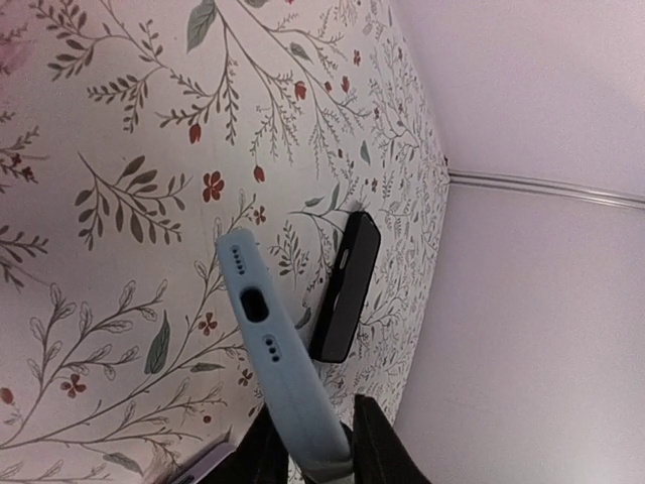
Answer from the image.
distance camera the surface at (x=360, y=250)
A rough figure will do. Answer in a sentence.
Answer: The range from the camera to the surface at (x=360, y=250) is 0.34 meters.
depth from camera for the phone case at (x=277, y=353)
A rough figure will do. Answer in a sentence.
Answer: In camera coordinates, the phone case at (x=277, y=353) has a depth of 0.07 meters.
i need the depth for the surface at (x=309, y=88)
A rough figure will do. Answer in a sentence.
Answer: The surface at (x=309, y=88) appears at a camera distance of 0.24 meters.
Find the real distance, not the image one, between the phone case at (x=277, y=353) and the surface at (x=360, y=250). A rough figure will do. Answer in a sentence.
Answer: The real-world distance between the phone case at (x=277, y=353) and the surface at (x=360, y=250) is approximately 0.27 meters.
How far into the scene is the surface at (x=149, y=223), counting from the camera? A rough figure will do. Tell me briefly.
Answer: The surface at (x=149, y=223) sits 0.15 meters from the camera.
